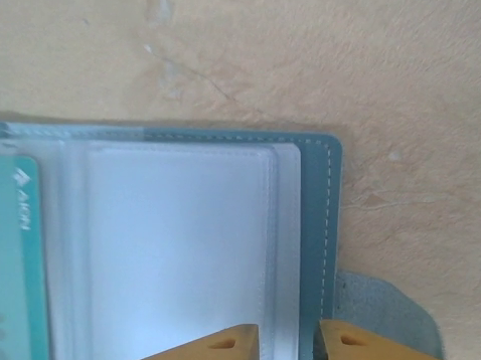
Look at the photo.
**Question:** Is the target, the teal card near x=2, y=281, left or right of where the fingers are?
**Answer:** left

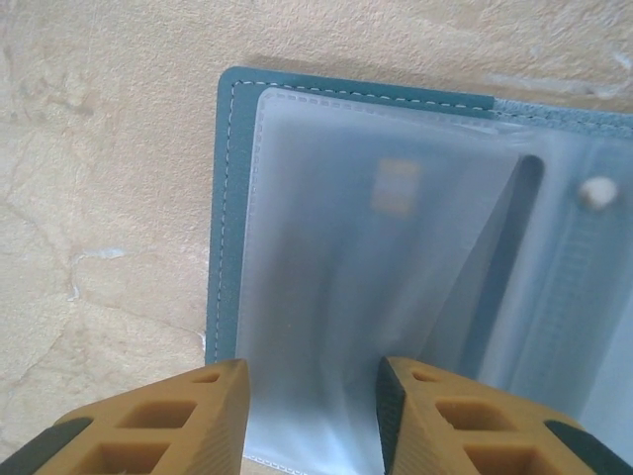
**Question:** Is the target, the small pale stud near x=595, y=192, left or right of where the fingers are?
**Answer:** right

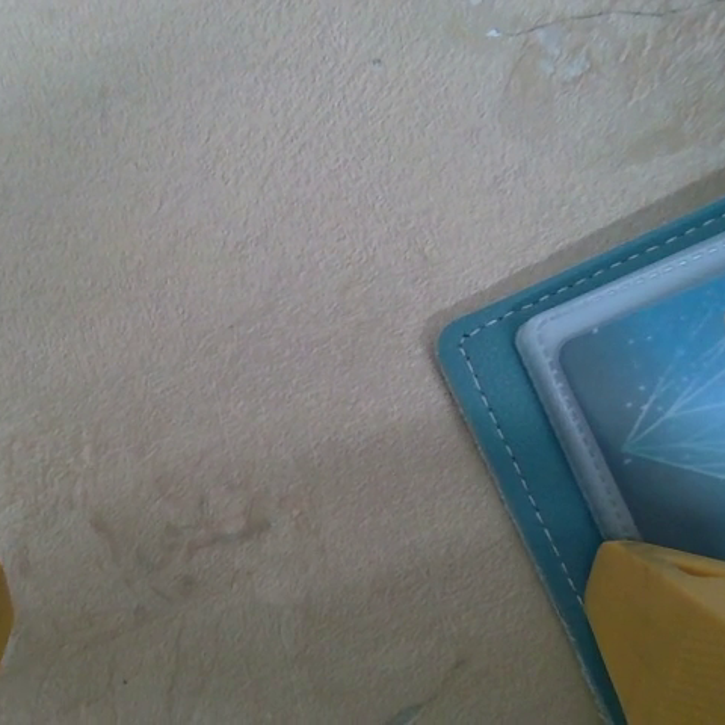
**Question:** Is the target, the chip card near x=695, y=408, left or right of where the fingers are?
**Answer:** right

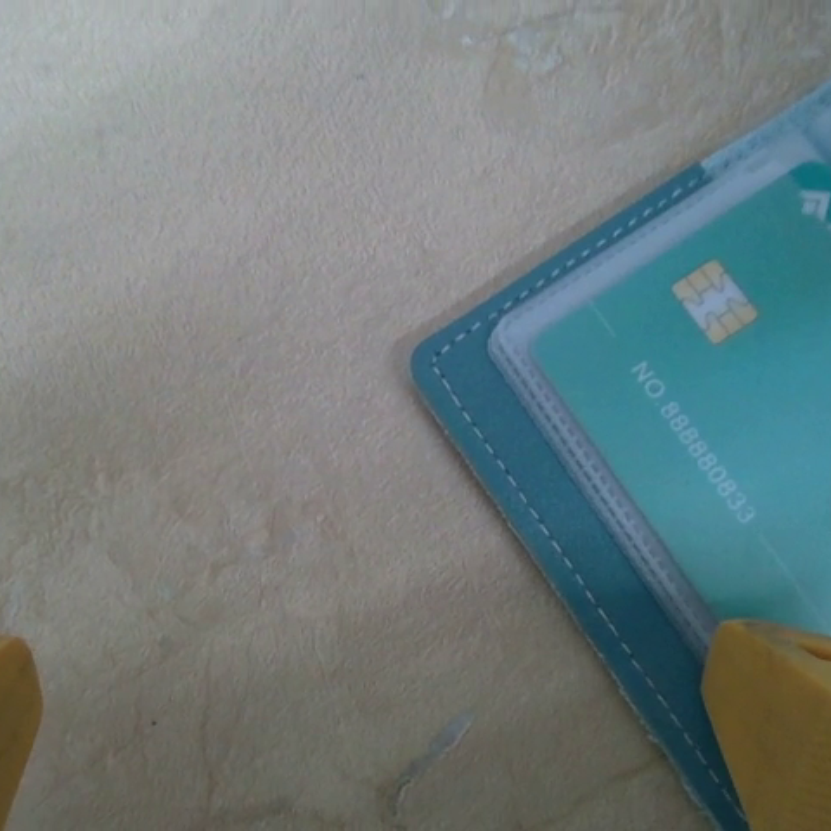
**Question:** Is the target, the teal card near x=747, y=399, left or right of where the fingers are?
**Answer:** right

